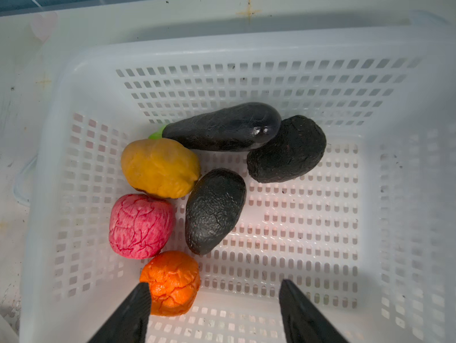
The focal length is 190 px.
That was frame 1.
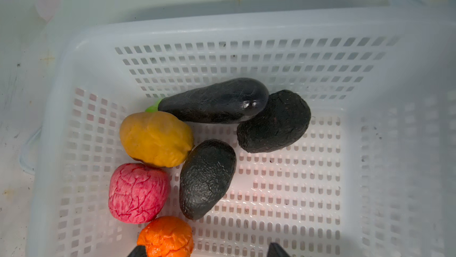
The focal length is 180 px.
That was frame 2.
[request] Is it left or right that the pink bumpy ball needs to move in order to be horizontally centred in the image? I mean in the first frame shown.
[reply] right
